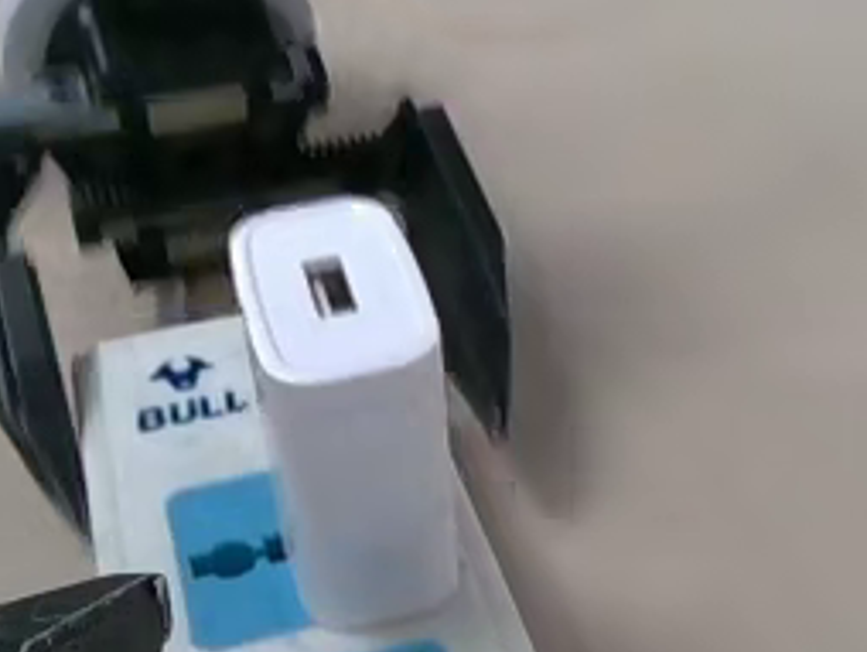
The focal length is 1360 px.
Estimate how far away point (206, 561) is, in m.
0.206
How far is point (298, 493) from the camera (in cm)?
18.2
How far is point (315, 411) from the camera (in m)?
0.171
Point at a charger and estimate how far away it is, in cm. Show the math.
Pixel: (336, 302)
Opposite edges: (316, 203), (398, 615)
Apparent span = sqrt((398 - 316)**2 + (615 - 203)**2) = 420 px
True span ~ 6.0 cm
Distance = focal length * true span / apparent span = 1360 * 6.0 / 420 = 19.4 cm
